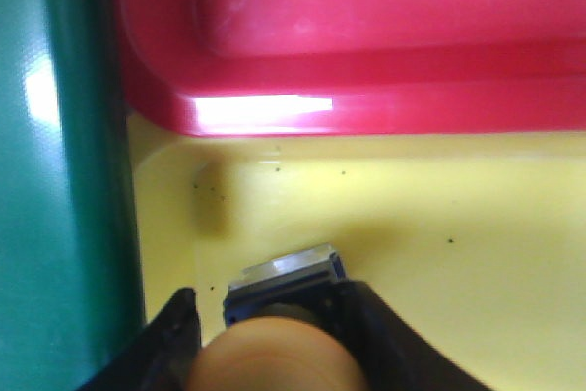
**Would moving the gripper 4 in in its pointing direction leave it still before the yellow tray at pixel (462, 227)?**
no

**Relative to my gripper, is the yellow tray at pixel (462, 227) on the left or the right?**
Right, no doubt.

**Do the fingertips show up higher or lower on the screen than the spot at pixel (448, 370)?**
In the image, the fingertips appear higher than the spot at pixel (448, 370).

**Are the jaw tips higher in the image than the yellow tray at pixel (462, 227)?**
No.

